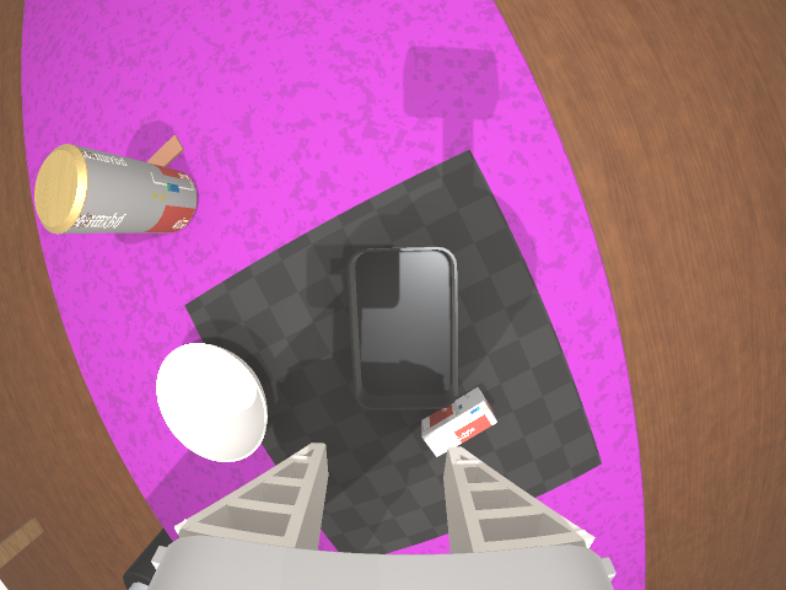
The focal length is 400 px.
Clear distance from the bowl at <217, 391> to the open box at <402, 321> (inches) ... 2.5 inches
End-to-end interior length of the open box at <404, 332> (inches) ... 4.4 inches
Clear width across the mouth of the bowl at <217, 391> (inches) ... 3.7 inches
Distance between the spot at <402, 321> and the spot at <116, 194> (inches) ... 8.5 inches
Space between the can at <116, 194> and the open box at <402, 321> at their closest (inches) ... 5.5 inches
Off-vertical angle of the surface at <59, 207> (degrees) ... 90 degrees
